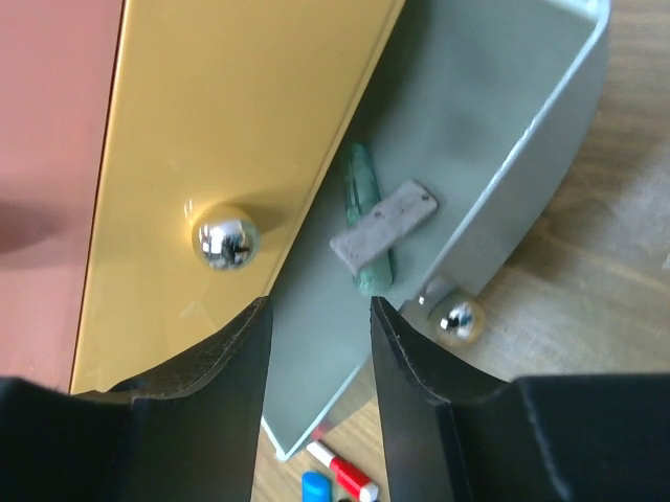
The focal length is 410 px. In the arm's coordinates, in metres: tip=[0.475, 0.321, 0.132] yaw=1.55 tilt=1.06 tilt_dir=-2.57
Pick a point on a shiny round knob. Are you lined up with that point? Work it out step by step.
Shiny round knob: at (226, 240)
Where the gripper would land if it went straight down: (469, 278)
Error right in the picture: about -0.015 m
Error up in the picture: about 0.025 m
Picture right, in the arm's axes = (cos(yaw), sin(yaw)) = (cos(1.55), sin(1.55)) = (0.021, 1.000)
Picture up, in the arm's axes = (-sin(yaw), cos(yaw)) = (-1.000, 0.021)
Move = error right * picture right + error up * picture up = -0.015 * (0.021, 1.000) + 0.025 * (-1.000, 0.021) = (-0.025, -0.014) m
Goal = tip + move = (0.475, 0.321) + (-0.025, -0.014) = (0.450, 0.307) m
Distance to move = sqrt((-0.025)^2 + (-0.014)^2) = 0.029 m
Lined up (within 0.02 m)? 0.029 >= 0.02, so no
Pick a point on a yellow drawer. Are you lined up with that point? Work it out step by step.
Yellow drawer: at (236, 94)
Where the gripper would land if it went straight down: (469, 278)
Error right in the picture: about 0.005 m, ignoring height (the point only appears left of the landing spot because of the viewpoint)
Error up in the picture: about 0.067 m
Picture right, in the arm's axes = (cos(yaw), sin(yaw)) = (cos(1.55), sin(1.55)) = (0.021, 1.000)
Picture up, in the arm's axes = (-sin(yaw), cos(yaw)) = (-1.000, 0.021)
Move = error right * picture right + error up * picture up = 0.005 * (0.021, 1.000) + 0.067 * (-1.000, 0.021) = (-0.067, 0.006) m
Goal = tip + move = (0.475, 0.321) + (-0.067, 0.006) = (0.408, 0.327) m
Distance to move = sqrt((-0.067)^2 + 0.006^2) = 0.067 m
Lined up (within 0.02 m)? 0.067 >= 0.02, so no
